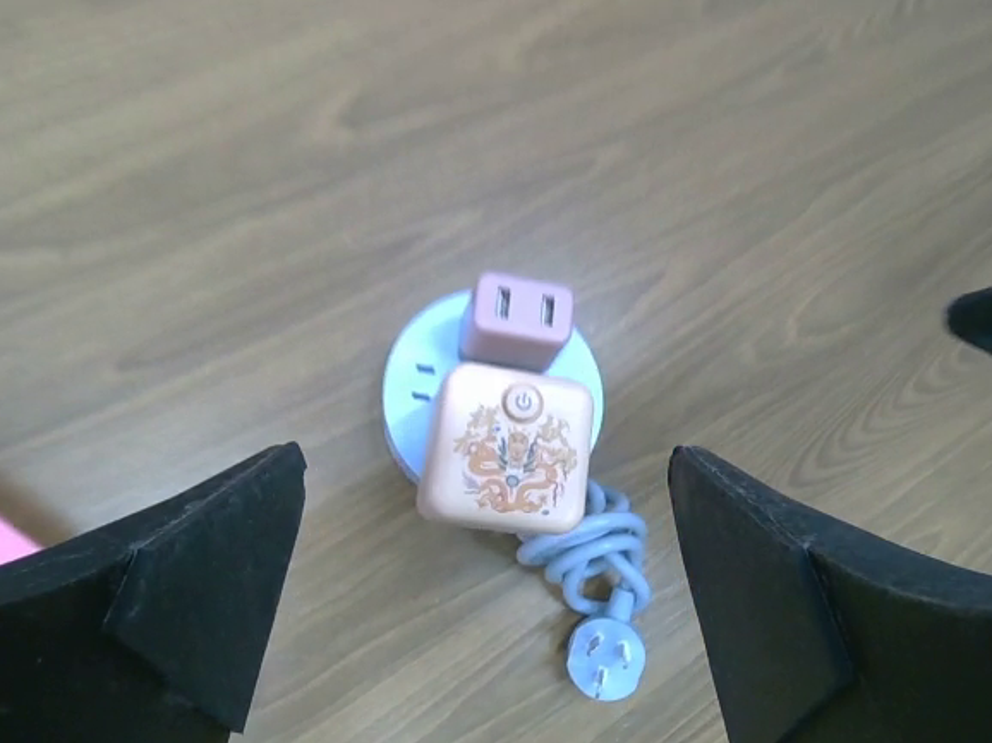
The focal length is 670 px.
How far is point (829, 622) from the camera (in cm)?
7.8
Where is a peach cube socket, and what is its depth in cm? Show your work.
Location: (510, 436)
Edges: (428, 437), (588, 464)
Size in the image = √((588 − 428)² + (464 − 437)²) = 162 px
Real size ≈ 5.9 cm
Depth = focal length × real size / size in the image = 670 × 5.9 / 162 = 24.4 cm
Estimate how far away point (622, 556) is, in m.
0.309
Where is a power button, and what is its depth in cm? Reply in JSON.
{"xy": [520, 397], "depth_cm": 24.5}
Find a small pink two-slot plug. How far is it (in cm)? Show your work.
Location: (517, 323)
Edges: (466, 313), (570, 332)
Size in the image = √((570 − 466)² + (332 − 313)²) = 106 px
Real size ≈ 4.2 cm
Depth = focal length × real size / size in the image = 670 × 4.2 / 106 = 26.5 cm
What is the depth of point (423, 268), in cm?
34.0
